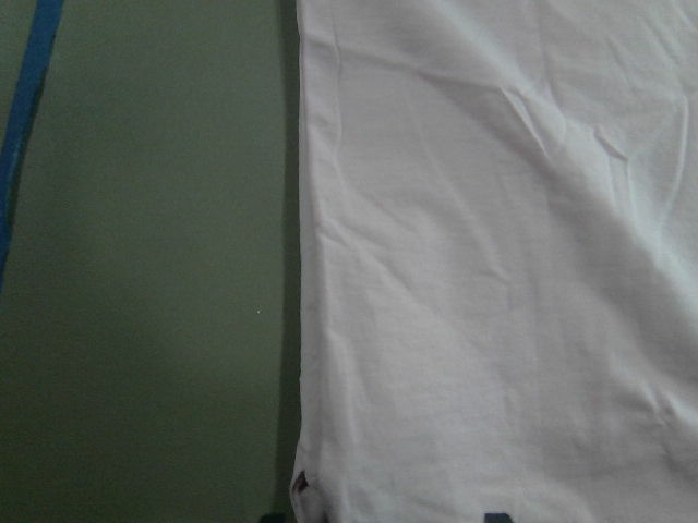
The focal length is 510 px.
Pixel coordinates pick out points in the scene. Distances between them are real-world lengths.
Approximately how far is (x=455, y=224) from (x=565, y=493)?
0.108 m

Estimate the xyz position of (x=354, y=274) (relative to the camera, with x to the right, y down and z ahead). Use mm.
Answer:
(2, 4, 193)

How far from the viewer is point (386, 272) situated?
0.195 m

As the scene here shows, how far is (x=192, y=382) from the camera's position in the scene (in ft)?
0.590

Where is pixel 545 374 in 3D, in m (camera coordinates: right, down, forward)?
(0.075, 0.042, 0.194)

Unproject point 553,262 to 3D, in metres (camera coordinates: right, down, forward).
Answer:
(0.082, -0.001, 0.204)

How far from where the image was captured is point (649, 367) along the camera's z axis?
0.198 m

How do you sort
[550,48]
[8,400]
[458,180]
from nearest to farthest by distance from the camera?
[8,400] → [458,180] → [550,48]

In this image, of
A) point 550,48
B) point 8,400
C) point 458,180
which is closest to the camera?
point 8,400

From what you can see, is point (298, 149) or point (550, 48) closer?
point (298, 149)

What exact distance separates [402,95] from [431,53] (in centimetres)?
2.3

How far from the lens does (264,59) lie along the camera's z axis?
0.210 metres

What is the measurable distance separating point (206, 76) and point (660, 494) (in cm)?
23.9

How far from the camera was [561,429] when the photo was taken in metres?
0.190

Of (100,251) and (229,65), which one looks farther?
(229,65)

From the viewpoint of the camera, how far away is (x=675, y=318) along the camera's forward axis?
203 mm

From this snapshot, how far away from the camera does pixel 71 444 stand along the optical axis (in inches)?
6.73

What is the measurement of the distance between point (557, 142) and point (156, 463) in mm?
199

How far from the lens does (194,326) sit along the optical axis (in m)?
0.184

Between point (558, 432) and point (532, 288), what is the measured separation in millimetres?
55

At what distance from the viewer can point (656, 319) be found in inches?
7.99

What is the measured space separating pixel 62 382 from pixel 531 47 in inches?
9.15

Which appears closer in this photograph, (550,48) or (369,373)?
(369,373)
